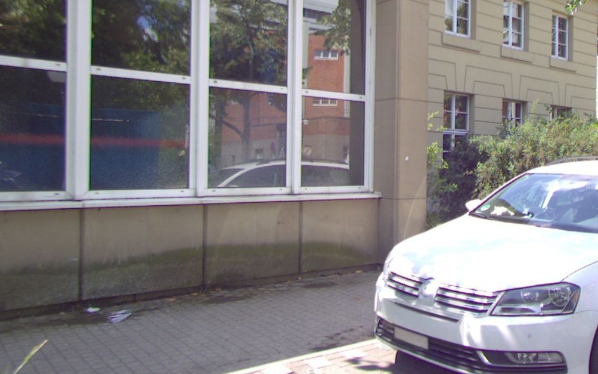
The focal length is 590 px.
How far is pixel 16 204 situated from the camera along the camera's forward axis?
18.3 ft

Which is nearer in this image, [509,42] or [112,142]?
[112,142]

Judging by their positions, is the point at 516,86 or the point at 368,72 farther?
the point at 516,86

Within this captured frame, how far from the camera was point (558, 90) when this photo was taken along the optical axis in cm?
1896

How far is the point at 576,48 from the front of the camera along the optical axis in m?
19.5

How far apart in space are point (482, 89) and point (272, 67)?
412 inches

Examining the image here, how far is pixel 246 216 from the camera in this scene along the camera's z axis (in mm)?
6709

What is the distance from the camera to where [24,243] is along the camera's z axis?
5.65 metres

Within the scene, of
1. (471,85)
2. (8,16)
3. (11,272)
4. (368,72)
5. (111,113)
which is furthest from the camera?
(8,16)

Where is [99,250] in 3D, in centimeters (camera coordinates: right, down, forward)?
(-182, 57, 594)

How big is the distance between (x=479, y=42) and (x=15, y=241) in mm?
14242

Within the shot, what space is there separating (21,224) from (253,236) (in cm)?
222

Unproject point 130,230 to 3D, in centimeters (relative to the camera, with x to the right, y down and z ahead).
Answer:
(-159, 40, 607)

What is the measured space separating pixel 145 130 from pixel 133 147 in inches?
20.0

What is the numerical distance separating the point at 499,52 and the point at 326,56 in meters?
10.5

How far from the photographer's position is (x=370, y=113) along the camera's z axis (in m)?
7.80

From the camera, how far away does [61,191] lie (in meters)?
5.92

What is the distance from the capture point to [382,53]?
25.0 feet

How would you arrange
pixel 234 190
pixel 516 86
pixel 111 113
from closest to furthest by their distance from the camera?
pixel 111 113 → pixel 234 190 → pixel 516 86

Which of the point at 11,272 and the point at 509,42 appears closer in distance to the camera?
the point at 11,272

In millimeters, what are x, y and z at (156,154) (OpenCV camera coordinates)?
(-1677, -383, 7511)

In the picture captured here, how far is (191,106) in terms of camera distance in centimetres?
651

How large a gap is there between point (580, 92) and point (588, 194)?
16582 mm
